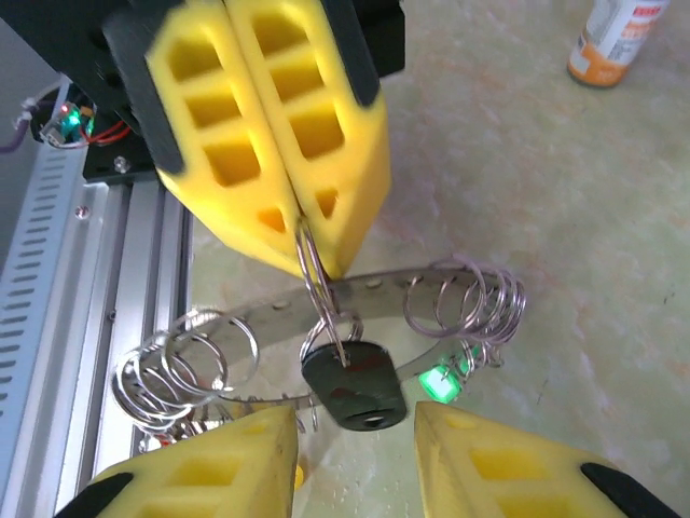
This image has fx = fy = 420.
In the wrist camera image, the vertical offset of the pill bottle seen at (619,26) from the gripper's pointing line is ten centimetres up.
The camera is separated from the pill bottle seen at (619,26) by thirty-five centimetres.
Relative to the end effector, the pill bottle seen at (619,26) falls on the right.
